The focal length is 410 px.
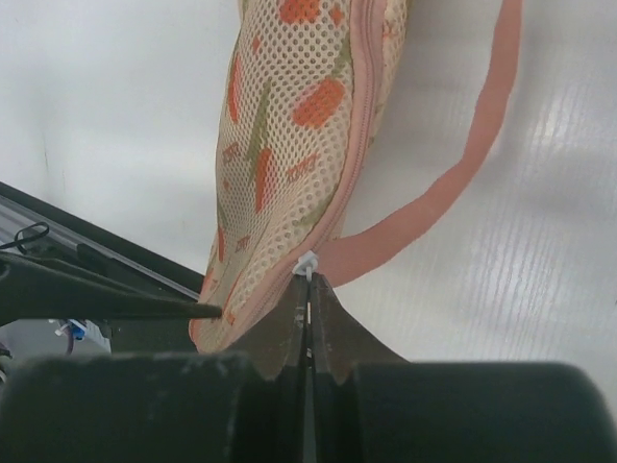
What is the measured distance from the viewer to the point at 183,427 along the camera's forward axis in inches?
1.19

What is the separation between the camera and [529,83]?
0.19 meters

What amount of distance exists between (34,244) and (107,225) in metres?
0.16

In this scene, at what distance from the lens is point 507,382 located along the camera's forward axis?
0.104 feet

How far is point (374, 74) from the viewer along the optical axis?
15.3 cm

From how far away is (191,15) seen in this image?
0.31m

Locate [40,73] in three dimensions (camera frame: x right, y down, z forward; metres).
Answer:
(-0.306, -0.180, 0.463)

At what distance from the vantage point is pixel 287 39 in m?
0.15

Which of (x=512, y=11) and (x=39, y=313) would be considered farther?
(x=512, y=11)

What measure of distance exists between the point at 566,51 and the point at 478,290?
4.95 inches

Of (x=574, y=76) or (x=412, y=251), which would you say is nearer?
(x=574, y=76)

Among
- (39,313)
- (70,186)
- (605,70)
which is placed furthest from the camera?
(70,186)

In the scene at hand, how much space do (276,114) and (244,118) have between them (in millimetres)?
17

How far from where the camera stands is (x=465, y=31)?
20.2 centimetres

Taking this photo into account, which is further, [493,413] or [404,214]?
[404,214]

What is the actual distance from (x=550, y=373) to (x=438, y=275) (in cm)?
21.7

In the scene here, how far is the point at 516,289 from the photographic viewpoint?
21.7 cm

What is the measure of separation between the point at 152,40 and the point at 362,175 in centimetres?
22.3

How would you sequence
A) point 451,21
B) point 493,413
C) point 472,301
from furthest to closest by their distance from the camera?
point 472,301 → point 451,21 → point 493,413

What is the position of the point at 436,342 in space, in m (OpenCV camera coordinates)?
(0.080, 0.069, 0.252)

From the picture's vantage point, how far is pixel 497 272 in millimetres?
221

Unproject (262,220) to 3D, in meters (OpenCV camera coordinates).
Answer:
(-0.019, -0.004, 0.166)

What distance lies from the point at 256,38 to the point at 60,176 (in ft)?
1.42
